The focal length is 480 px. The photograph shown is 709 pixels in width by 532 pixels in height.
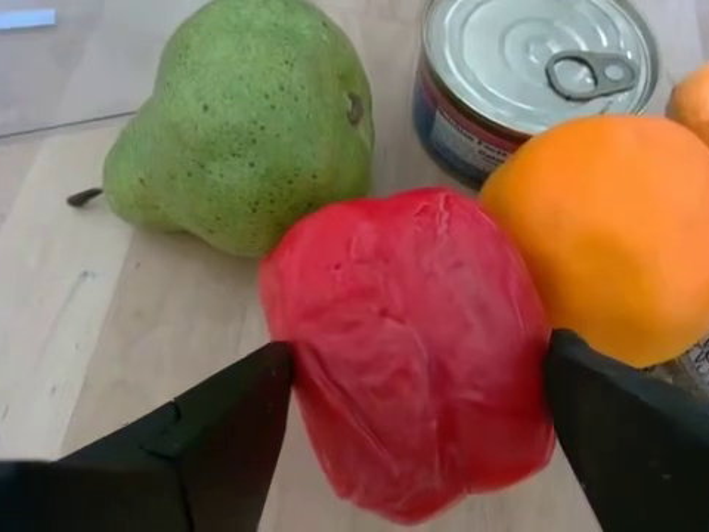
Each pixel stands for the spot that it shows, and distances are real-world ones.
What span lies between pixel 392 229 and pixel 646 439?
60 millimetres

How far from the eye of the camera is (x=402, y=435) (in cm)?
9.5

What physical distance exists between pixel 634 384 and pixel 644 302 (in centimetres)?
3.6

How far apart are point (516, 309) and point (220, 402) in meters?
0.062

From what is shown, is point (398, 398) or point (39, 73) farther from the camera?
point (39, 73)

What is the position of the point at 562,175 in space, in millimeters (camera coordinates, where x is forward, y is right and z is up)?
(112, 49, 22)

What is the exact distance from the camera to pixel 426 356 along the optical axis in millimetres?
96

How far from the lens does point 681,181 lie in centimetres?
10.4

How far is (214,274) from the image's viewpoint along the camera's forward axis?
15.2 cm

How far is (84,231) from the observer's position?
6.04 inches

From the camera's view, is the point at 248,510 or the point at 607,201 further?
the point at 607,201

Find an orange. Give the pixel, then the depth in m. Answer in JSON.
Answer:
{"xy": [616, 237], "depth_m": 0.104}

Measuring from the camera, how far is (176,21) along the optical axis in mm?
178

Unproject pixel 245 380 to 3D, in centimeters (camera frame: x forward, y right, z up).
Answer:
(8.3, -1.9, -2.0)

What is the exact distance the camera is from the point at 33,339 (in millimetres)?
144

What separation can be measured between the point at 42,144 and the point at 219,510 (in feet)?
0.478

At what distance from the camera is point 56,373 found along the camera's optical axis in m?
0.141

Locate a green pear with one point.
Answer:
(247, 127)
